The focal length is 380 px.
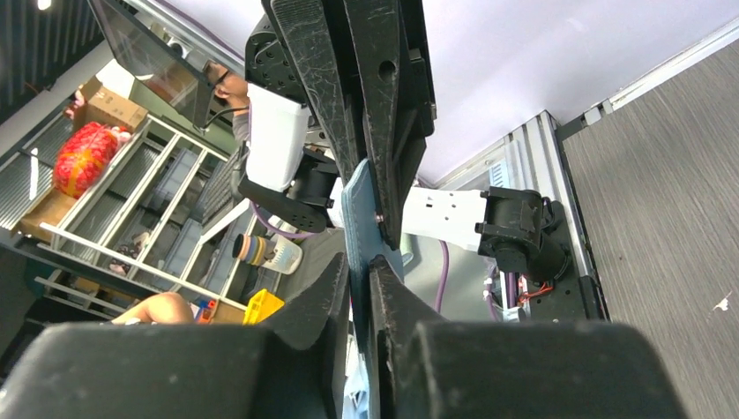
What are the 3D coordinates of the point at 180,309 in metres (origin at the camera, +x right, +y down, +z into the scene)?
(-0.527, 0.278, 1.049)

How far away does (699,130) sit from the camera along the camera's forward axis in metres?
0.45

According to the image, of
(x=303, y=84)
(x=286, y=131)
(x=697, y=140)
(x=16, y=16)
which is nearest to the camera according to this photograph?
(x=303, y=84)

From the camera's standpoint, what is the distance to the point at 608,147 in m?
0.54

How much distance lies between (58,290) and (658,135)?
460.9 centimetres

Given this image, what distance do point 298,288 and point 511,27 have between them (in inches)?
124.62

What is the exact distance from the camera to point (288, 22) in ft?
0.53

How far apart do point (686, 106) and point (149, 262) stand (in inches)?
154.96

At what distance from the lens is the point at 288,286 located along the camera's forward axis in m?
3.68

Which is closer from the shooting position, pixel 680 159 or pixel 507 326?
pixel 507 326

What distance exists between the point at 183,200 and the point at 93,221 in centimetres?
80.0

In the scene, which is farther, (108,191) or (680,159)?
(108,191)

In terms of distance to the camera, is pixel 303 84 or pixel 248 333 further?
pixel 303 84

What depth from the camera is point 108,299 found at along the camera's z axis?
11.881ft

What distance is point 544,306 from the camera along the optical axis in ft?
1.61

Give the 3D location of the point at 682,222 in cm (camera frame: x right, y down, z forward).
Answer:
(34.4, 1.5, 41.8)

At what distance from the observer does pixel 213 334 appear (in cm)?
3.3

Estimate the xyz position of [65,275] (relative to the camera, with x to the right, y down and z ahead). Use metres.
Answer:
(-2.874, 0.625, 3.534)

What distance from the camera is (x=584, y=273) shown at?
1.569 ft

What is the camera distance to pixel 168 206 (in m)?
3.77

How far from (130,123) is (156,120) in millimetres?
269

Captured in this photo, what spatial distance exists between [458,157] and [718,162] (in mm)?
443

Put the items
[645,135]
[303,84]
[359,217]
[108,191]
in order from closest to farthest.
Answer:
[359,217] → [303,84] → [645,135] → [108,191]
